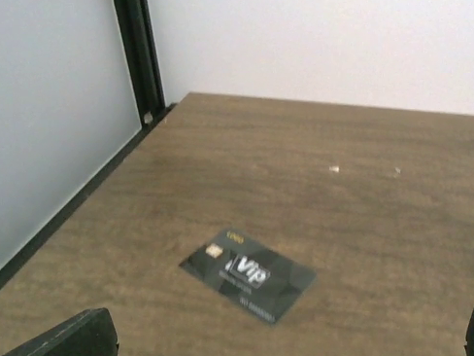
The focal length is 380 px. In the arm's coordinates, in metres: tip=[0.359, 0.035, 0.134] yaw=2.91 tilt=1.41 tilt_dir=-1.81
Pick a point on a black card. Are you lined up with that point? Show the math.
Black card: at (259, 279)
Where the gripper would land if lowered straight down: below the picture
Offset right in the picture ≈ -0.016 m
Offset up in the picture ≈ 0.127 m
Picture right, in the arm's axes = (cos(yaw), sin(yaw)) = (cos(2.91), sin(2.91)) = (-0.973, 0.230)
Picture up, in the arm's axes = (-sin(yaw), cos(yaw)) = (-0.230, -0.973)
Move = offset right × picture right + offset up × picture up = -0.016 × (-0.973, 0.230) + 0.127 × (-0.230, -0.973) = (-0.014, -0.127) m
Target = tip + move = (0.359, 0.035) + (-0.014, -0.127) = (0.345, -0.092) m
Length of the move = √((-0.014)² + (-0.127)²) = 0.128 m
Lined up (within 0.02 m)? 0.128 ≥ 0.02, so no
